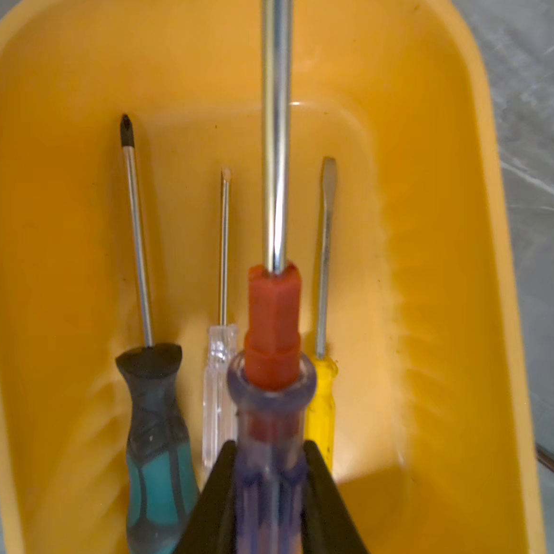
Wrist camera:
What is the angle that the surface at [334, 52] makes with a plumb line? 5 deg
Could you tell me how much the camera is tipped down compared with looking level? 86 deg
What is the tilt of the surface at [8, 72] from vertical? 15 deg
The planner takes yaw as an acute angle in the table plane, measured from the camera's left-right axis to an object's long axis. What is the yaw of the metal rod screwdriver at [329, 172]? 87 deg
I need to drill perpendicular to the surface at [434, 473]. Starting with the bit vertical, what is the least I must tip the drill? 76 deg
